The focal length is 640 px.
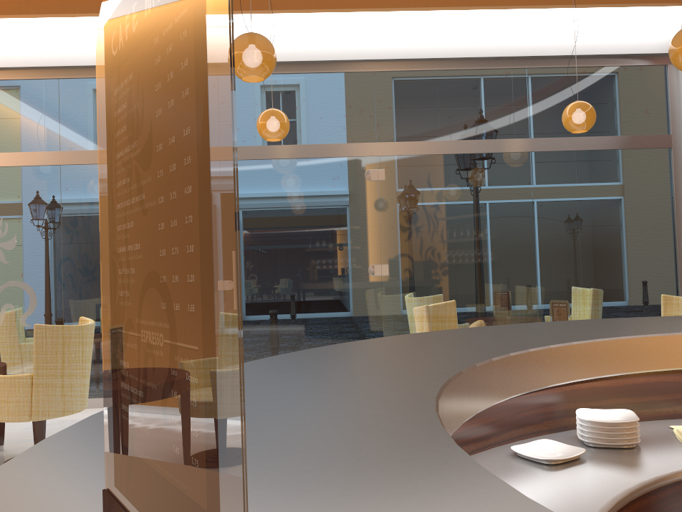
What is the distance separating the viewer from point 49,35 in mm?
6502

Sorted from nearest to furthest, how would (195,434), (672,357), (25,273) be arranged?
(195,434) < (672,357) < (25,273)

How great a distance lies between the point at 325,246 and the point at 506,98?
2.49 m

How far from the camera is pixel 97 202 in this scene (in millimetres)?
6563

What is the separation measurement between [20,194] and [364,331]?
382 cm

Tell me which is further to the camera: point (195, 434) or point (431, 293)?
point (431, 293)

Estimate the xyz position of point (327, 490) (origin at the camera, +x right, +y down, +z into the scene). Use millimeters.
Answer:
(-13, 214, 585)

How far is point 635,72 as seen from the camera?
680 cm

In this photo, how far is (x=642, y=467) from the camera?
1474 mm

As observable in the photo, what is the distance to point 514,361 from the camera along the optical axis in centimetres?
145

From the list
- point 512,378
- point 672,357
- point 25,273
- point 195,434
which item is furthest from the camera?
point 25,273

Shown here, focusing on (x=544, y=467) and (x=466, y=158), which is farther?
(x=466, y=158)

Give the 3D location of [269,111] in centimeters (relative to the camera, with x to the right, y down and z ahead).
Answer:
(-63, -127, 560)

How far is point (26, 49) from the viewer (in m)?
6.49

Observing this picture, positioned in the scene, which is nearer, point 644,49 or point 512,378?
point 512,378

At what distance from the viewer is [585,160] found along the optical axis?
6.76m

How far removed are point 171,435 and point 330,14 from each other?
651 centimetres

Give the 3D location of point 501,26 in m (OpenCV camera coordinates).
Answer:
(1.70, -2.42, 6.67)

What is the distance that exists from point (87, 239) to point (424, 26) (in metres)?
4.14

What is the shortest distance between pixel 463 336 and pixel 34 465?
4.33 feet

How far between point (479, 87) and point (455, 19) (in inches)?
29.3

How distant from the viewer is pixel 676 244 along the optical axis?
22.2 feet

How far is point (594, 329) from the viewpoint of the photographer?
1892 mm
